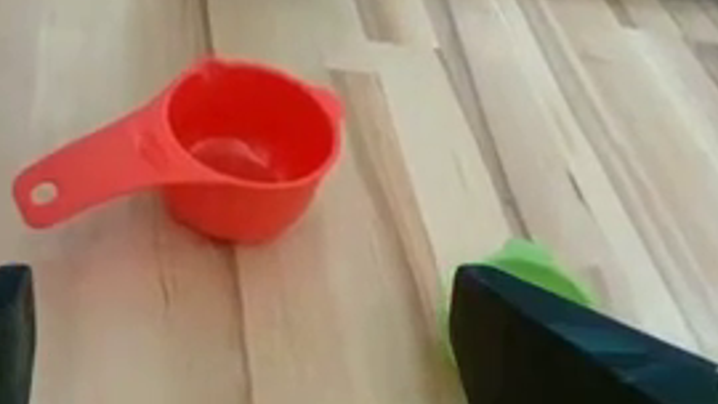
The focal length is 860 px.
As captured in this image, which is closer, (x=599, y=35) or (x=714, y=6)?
(x=599, y=35)

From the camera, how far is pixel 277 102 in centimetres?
39.2

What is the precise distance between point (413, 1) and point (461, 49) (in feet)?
0.16

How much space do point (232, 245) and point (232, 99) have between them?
0.223 ft

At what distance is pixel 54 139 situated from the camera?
0.38 metres

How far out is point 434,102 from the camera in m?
0.49

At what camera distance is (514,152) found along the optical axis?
0.48 meters

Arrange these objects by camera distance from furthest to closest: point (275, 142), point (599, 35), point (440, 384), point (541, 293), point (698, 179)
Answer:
point (599, 35)
point (698, 179)
point (275, 142)
point (440, 384)
point (541, 293)

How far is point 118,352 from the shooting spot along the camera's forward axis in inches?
12.63

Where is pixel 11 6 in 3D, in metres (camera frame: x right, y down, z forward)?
(-0.186, -0.105, 0.434)

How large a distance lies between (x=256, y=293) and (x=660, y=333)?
0.19 meters

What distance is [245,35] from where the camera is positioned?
479 mm

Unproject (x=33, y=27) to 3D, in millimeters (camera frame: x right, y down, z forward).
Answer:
(-171, -92, 428)

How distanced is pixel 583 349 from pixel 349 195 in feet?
1.09

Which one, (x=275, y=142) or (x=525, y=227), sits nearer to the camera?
(x=275, y=142)

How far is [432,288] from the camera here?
0.40 metres

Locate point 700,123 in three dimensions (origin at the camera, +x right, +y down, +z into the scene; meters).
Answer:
(0.194, -0.047, 0.554)

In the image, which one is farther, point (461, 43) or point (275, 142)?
point (461, 43)

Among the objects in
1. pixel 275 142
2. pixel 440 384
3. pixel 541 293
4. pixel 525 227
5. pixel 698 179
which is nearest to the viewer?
pixel 541 293

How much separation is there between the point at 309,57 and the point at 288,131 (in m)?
0.10

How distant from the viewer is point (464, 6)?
22.37 inches

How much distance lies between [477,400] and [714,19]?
1.991 ft

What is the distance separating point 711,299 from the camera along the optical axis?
451 millimetres
